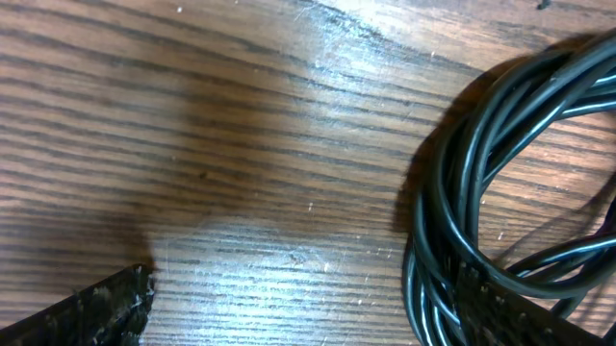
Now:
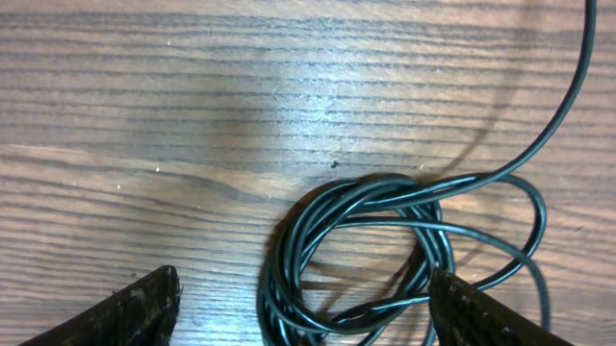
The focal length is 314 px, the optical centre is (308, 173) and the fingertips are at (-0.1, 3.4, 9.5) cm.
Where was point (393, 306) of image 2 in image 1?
[609, 244]
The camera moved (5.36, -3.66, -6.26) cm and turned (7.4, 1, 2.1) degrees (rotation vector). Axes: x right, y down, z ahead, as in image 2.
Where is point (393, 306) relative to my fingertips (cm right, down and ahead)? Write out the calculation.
Same point in image 1: (609, 244)
Lens distortion: small
Without the rotation = (609, 244) rotated by (-7.4, -1, -2.1) degrees = (612, 275)
Parallax in x = 612 - 393 = 219 px
Pixels from centre = 612 - 308 = 304 px
Depth = (focal length * move right - pixels from centre * move ahead) / parallax = (314 * 5.36 - 304 * (-6.26)) / 219 = (1683.04 - (-1903.04)) / 219 = 3586.08 / 219 = 16.4 cm
Right of the camera = (x - centre x) * depth / focal length = (393 - 308) * 16.4 / 314 = 4.4 cm
Down from the camera = (y - centre y) * depth / focal length = (306 - 173) * 16.4 / 314 = 6.9 cm
From the fingertips = (right, down, depth) - fingertips = (4.4, 6.9, 16.4) - (-0.1, 3.4, 9.5) = (4.5, 3.5, 6.9) cm
If I closed now, would that point be between the fingertips? no
